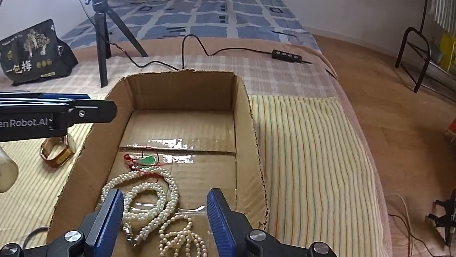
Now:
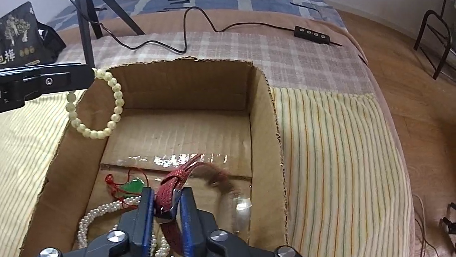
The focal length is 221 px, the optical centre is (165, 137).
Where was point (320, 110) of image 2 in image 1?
[288, 109]
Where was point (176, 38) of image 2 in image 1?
[176, 60]
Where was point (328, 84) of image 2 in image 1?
[297, 92]
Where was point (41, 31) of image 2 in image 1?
[59, 47]
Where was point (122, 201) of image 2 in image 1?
[138, 170]
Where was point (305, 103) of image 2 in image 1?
[276, 105]
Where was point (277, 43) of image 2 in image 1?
[257, 64]
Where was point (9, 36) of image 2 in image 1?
[28, 48]
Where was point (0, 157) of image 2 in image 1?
[20, 148]
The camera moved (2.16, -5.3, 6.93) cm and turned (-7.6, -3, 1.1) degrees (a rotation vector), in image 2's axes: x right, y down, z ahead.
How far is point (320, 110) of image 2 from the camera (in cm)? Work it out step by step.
Same point in image 1: (288, 109)
Lens distortion: too large to triangulate
Estimated depth ≈ 21.0 cm
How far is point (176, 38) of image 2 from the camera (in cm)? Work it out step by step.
Same point in image 1: (176, 60)
Lens distortion: too large to triangulate
Estimated depth ≈ 35.5 cm
